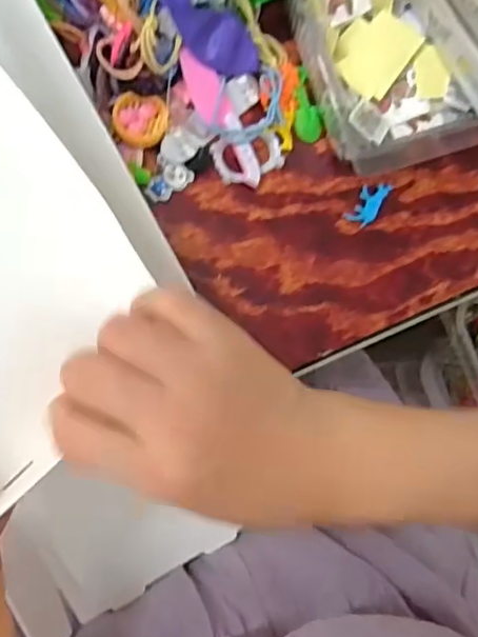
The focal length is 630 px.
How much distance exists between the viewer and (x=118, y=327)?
0.247 m

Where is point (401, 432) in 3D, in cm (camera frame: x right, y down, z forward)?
(7.1, 5.0, 28.3)

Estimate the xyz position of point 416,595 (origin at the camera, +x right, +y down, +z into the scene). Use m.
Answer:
(0.104, 0.164, 0.376)

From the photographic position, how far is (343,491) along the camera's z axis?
0.904ft

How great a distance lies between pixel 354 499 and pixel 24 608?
0.650 feet

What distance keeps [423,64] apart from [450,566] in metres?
0.317

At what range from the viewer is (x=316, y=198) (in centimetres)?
41.0

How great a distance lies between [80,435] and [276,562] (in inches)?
6.71

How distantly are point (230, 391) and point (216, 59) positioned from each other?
9.06 inches

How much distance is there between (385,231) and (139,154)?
0.542 ft

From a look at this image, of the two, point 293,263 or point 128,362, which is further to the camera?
point 293,263

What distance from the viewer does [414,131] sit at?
37.8 centimetres

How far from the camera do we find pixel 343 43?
0.372 m

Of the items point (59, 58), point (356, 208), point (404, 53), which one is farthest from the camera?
point (356, 208)

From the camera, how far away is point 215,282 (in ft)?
1.296

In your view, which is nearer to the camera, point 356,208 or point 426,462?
point 426,462

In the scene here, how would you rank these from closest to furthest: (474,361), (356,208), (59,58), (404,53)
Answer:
(59,58) < (404,53) < (356,208) < (474,361)

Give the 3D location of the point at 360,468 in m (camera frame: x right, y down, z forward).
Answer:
(0.053, 0.066, 0.278)

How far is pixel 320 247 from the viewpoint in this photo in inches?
16.07

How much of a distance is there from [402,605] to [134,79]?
340mm

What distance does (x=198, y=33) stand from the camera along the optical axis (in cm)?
37.5

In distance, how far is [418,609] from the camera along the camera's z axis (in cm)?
36.7
